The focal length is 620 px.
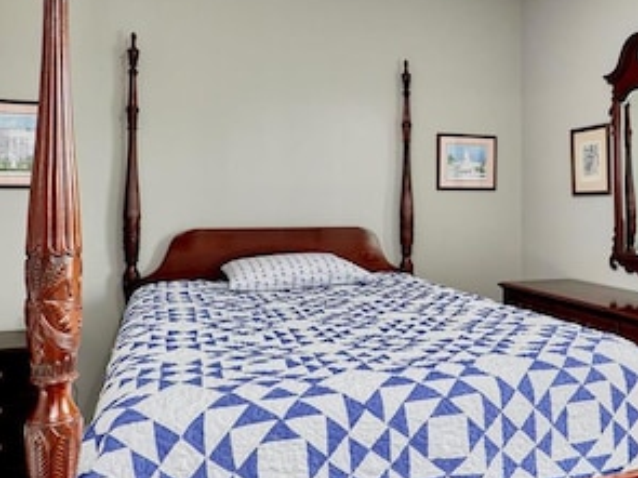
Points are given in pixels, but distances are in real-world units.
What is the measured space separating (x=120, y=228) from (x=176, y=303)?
40.7 inches

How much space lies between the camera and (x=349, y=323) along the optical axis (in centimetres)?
228

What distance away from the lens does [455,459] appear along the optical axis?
4.99 feet

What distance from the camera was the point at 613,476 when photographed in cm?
162

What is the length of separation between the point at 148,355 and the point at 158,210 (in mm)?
1907

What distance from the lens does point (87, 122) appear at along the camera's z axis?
349 cm

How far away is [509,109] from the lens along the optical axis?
13.7 ft

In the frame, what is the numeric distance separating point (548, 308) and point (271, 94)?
6.65 ft

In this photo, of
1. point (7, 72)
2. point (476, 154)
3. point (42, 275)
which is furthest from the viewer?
point (476, 154)

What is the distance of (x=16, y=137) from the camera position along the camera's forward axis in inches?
133

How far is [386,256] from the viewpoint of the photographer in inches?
154

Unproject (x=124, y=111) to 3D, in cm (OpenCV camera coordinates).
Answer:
(-105, -71, 352)

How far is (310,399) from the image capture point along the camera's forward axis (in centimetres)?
148

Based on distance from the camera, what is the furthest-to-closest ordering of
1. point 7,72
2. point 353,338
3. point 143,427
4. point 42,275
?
point 7,72, point 353,338, point 143,427, point 42,275

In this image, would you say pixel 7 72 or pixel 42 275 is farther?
pixel 7 72

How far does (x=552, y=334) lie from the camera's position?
6.31ft

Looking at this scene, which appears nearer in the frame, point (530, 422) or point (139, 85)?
point (530, 422)

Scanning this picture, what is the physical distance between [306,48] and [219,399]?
280 cm

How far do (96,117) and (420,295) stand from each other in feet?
6.63

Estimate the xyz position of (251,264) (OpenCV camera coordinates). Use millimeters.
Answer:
(-337, 132, 3346)

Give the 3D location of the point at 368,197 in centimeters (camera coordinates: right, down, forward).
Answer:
(33, -27, 394)

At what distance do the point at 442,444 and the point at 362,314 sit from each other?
0.96m

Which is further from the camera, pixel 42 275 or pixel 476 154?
pixel 476 154
